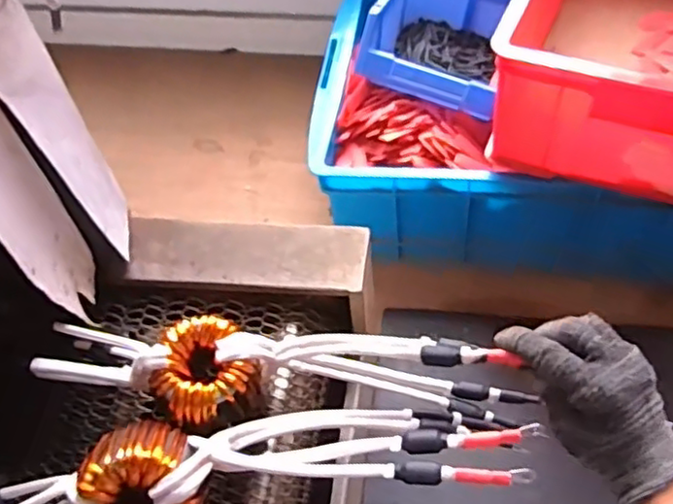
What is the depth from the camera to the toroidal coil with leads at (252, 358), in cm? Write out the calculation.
Edges: (30, 364), (521, 364)
True size across the line of sight ≈ 36.4 cm
Apparent size = 521 - 30 = 491 px
Focal length ≈ 650 px
Depth = focal length · true size / apparent size = 650 · 36.4 / 491 = 48.2 cm
